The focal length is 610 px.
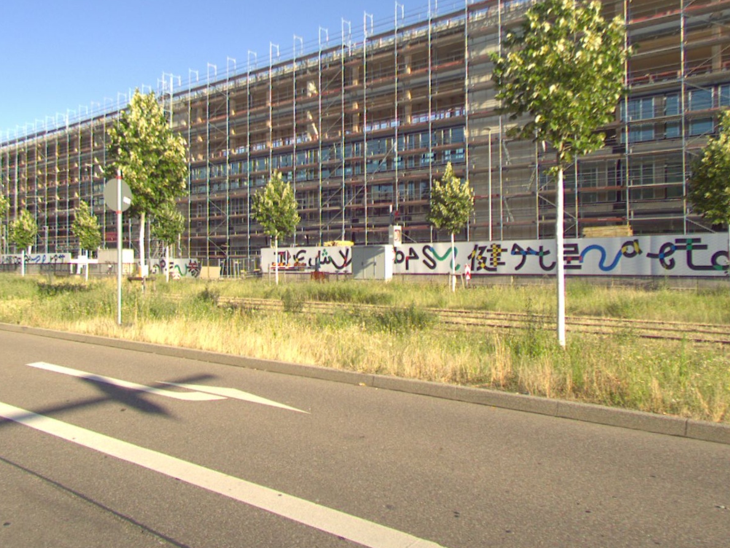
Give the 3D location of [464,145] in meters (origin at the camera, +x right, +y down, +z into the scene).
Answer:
(7.35, -9.35, 46.49)

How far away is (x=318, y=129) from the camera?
58.8 metres

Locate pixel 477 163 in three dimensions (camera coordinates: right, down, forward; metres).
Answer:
(8.52, -8.29, 47.81)

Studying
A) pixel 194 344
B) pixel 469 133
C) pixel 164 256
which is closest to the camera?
pixel 194 344

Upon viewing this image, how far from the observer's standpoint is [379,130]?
58791 mm

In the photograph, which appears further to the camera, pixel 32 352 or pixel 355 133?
pixel 355 133

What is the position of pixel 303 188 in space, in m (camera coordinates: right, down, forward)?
(-5.87, -7.90, 57.80)

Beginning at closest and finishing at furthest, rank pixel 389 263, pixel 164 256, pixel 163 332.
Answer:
pixel 163 332 → pixel 389 263 → pixel 164 256

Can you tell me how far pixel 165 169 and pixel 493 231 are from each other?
35892 mm

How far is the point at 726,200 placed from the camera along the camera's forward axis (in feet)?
67.2

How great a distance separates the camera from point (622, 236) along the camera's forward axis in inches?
1443

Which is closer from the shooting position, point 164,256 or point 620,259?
point 620,259

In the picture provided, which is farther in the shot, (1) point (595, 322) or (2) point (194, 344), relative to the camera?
(1) point (595, 322)

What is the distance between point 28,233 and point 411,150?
33.2m

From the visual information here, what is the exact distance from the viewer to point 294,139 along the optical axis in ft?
213

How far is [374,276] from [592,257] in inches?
512

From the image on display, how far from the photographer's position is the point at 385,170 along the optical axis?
5231cm

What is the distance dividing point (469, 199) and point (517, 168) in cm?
2067

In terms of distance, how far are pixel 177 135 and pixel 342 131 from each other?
159 feet

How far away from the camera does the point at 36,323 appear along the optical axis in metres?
12.0

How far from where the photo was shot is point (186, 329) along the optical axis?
10450 mm

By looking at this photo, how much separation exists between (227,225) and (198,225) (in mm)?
7829

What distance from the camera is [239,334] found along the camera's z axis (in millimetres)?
10005
